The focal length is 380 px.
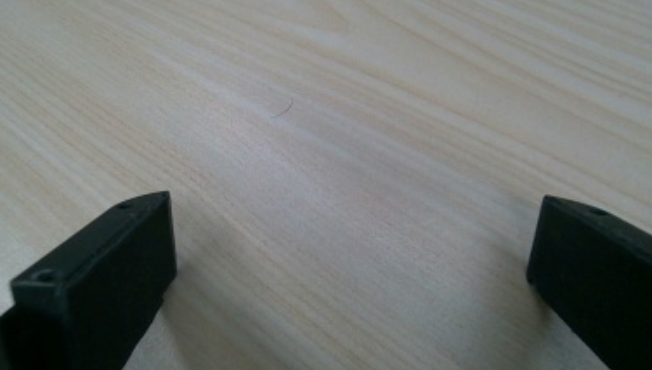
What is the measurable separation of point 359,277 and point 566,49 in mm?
112

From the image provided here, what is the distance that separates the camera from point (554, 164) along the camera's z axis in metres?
0.115

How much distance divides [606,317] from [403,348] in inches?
1.64

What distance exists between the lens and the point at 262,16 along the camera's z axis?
0.140 m

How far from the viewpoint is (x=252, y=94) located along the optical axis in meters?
0.123

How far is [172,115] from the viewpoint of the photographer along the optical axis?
119 millimetres

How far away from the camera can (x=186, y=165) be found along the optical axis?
4.37 inches

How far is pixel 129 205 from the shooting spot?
0.072 m

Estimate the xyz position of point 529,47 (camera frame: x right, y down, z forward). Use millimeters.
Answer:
(73, -49, 136)

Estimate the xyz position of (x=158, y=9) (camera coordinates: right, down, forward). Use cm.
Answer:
(-6.4, -6.7, 14.0)

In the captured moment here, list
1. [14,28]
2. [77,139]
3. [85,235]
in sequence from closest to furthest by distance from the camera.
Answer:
1. [85,235]
2. [77,139]
3. [14,28]

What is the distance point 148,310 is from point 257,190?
46 millimetres

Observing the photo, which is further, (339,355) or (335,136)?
(335,136)

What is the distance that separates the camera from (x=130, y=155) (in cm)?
11.2

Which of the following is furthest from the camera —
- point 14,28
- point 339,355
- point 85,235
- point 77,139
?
point 14,28

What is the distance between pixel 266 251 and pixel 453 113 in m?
0.073

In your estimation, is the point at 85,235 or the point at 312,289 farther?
the point at 312,289

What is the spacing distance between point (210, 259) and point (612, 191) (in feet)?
0.379

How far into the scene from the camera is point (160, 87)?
124mm

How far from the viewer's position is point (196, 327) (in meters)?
0.092

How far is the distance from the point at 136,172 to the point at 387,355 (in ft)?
0.280

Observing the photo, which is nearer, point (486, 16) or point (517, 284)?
point (517, 284)

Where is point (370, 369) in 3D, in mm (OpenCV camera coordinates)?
(10, 43, 89)
